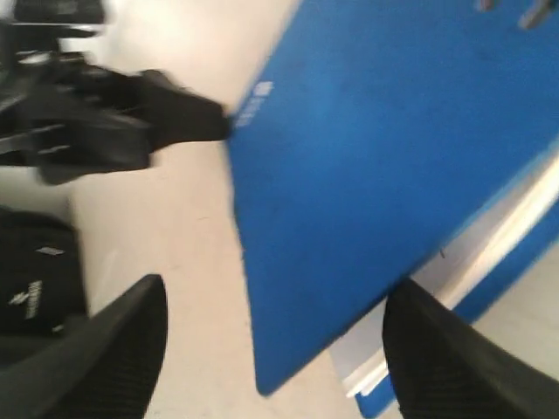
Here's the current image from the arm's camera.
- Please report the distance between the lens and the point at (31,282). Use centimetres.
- 56.8 cm.
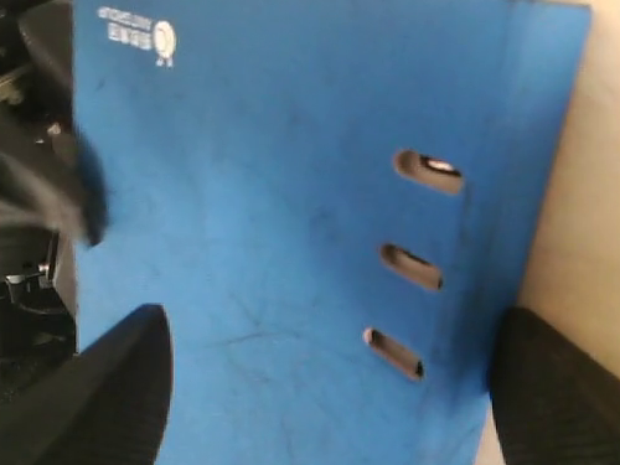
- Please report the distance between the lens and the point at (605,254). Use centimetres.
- 10.6 cm.
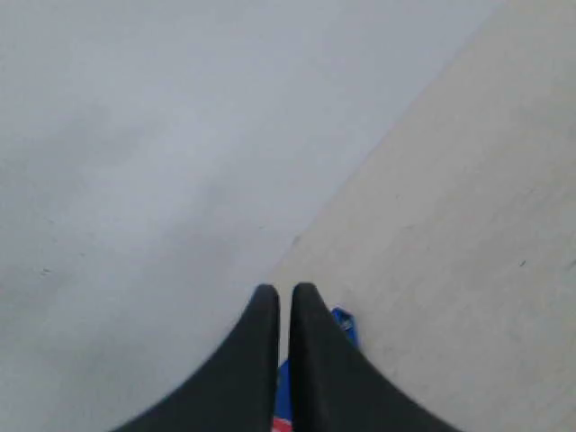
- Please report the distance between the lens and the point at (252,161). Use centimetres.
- 67.6 cm.
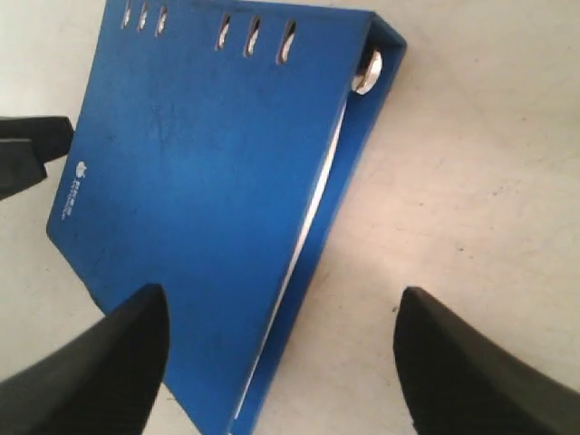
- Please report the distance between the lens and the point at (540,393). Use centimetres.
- 7.2 cm.
